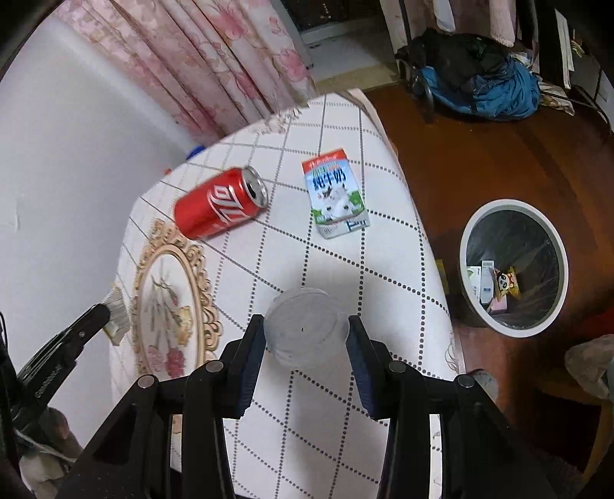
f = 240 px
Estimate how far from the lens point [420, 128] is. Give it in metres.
I'd say 0.740 metres.
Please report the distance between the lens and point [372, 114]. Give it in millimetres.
It's about 305 millimetres away.
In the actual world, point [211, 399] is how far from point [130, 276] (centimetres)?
They're about 43.2 centimetres apart.
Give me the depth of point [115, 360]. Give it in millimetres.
About 317 millimetres from the camera.
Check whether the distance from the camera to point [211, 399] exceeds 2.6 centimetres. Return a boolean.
true
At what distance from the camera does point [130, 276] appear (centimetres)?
Maybe 36.7 centimetres.
